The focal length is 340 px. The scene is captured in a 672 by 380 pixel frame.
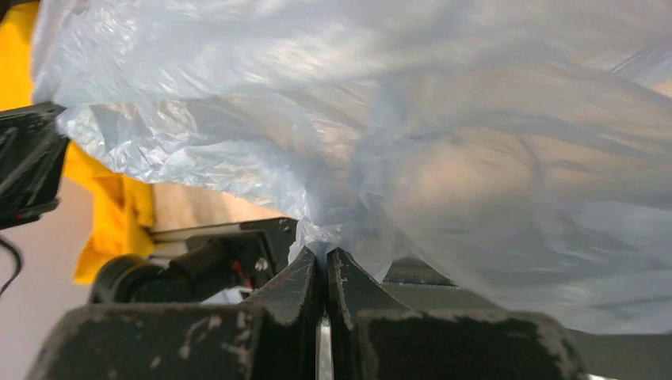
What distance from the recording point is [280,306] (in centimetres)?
7.3

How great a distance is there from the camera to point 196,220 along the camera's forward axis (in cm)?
48.1

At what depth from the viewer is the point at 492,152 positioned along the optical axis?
19.1 cm

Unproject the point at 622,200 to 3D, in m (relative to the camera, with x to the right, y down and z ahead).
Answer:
(0.133, 0.004, 0.158)

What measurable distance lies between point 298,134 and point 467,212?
109 mm

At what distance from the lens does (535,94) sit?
16.9cm

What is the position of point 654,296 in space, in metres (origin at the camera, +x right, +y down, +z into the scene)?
(0.150, 0.049, 0.159)

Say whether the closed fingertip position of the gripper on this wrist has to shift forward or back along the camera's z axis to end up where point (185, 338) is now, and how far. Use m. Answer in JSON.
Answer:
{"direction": "back", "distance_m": 0.118}

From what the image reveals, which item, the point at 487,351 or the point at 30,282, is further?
the point at 30,282

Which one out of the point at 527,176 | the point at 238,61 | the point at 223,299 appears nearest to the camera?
the point at 527,176

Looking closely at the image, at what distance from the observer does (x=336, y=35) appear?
0.654ft

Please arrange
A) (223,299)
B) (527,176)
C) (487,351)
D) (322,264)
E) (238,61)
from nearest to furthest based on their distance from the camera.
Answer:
1. (487,351)
2. (322,264)
3. (527,176)
4. (238,61)
5. (223,299)

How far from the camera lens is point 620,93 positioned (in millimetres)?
151

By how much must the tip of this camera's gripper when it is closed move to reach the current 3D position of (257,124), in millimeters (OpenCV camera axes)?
(-41, -59, 48)

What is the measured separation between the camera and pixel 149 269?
346 millimetres

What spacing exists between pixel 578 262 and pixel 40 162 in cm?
32.5

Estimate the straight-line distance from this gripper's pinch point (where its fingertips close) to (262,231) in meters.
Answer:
0.24

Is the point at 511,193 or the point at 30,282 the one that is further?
the point at 30,282

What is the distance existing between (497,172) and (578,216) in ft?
0.15

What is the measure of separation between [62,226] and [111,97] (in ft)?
1.62

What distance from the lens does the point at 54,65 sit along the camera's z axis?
0.21 meters

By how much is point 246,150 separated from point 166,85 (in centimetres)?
6.9

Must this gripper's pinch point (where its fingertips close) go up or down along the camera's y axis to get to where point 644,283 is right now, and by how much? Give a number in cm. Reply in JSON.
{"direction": "down", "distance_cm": 2.3}

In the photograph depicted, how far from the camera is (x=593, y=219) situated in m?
0.17

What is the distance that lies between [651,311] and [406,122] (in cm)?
15.3

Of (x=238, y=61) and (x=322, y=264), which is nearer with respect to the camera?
(x=322, y=264)

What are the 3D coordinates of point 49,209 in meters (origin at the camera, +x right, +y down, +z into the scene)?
(-0.216, 0.013, 0.255)
